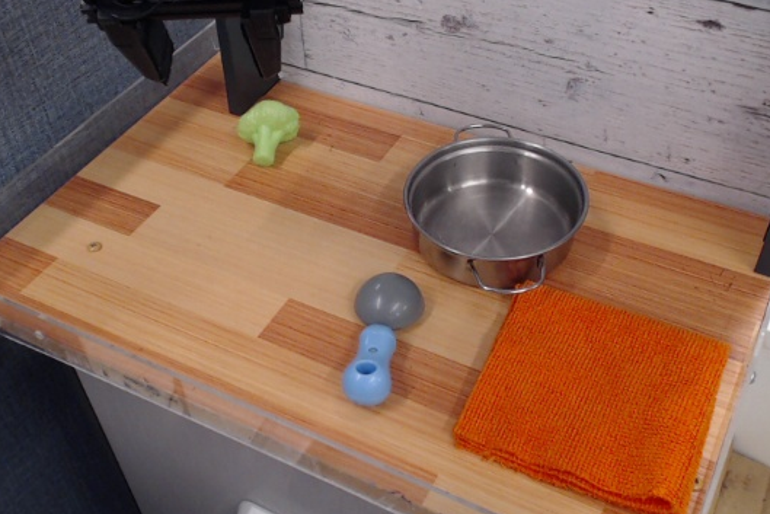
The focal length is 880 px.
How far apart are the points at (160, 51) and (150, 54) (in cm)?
1.6
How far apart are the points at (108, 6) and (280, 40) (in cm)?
7.7
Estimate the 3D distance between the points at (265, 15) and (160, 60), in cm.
7.3
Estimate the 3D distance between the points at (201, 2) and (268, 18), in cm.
3.3
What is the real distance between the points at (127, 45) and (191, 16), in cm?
3.3
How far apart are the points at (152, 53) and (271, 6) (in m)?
0.070
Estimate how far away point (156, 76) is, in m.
0.435
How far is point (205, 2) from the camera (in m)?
0.398
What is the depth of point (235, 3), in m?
0.397
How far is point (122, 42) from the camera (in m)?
0.407
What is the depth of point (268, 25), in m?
0.396
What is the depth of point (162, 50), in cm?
43.7
